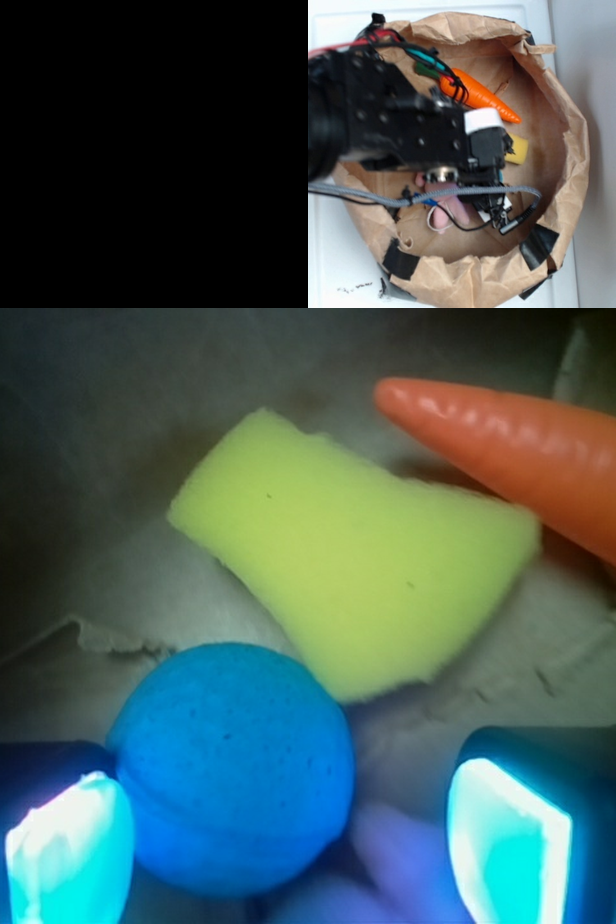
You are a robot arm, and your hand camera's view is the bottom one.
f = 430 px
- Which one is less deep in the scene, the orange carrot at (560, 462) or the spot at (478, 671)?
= orange carrot at (560, 462)
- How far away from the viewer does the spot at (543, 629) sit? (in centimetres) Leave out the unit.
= 9.5
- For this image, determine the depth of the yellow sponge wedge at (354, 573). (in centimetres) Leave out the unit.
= 7.2
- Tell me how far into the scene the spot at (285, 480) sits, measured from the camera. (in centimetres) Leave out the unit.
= 7.3
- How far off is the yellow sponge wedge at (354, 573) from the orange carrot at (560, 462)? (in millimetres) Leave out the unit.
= 41
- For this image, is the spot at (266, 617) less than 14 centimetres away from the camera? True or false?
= true
